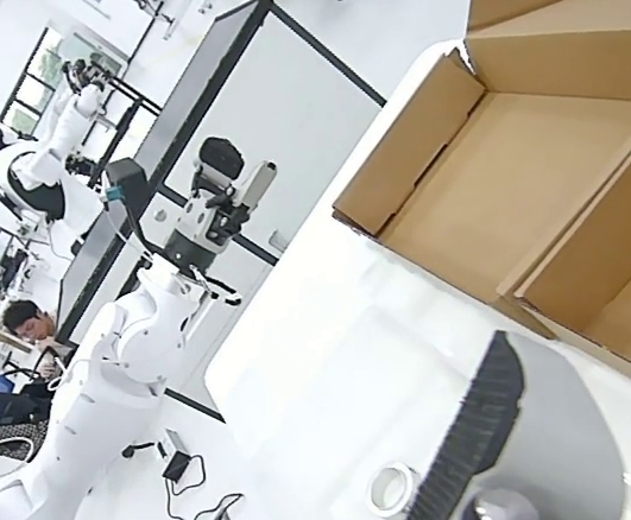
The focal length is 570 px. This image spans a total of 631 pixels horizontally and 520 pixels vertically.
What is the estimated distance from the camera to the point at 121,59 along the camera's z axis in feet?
14.443

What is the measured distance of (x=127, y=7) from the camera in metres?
4.464

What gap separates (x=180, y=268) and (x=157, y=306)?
0.048 m

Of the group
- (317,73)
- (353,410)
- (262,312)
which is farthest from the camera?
(317,73)

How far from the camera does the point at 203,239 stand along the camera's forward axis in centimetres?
61.5

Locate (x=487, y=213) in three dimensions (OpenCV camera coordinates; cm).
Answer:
(16.0, -4.2, 59.8)

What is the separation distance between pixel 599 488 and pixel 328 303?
0.639 meters

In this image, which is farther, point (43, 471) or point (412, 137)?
point (412, 137)

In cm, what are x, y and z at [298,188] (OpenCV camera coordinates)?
(-4.5, -13.1, 112.6)

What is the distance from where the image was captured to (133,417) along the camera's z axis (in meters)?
0.607

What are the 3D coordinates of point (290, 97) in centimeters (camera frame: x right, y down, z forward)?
(-5.8, -28.8, 109.5)

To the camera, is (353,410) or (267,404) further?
(267,404)

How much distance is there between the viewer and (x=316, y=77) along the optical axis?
1.114m

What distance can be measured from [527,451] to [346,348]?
1.855 feet

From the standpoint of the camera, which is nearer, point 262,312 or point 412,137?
point 412,137

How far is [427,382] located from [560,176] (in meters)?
0.217

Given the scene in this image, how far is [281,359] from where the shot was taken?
0.732m

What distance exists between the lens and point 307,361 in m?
0.688

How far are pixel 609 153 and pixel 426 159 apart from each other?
22.3cm

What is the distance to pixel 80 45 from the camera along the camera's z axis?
14.683 feet

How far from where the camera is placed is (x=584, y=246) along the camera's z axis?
421 mm

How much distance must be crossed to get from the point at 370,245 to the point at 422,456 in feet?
0.992

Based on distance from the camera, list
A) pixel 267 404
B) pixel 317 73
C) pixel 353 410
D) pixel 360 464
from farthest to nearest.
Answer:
pixel 317 73, pixel 267 404, pixel 353 410, pixel 360 464
